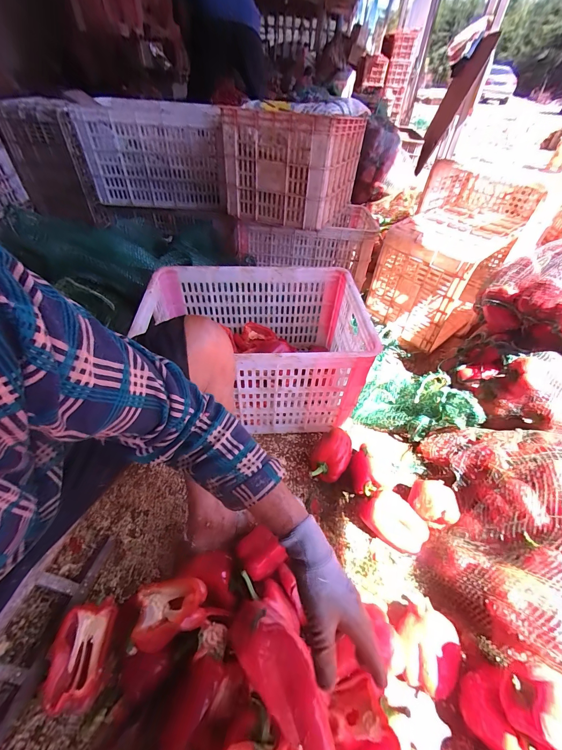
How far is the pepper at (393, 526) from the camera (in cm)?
60.7
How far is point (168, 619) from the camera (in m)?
0.42
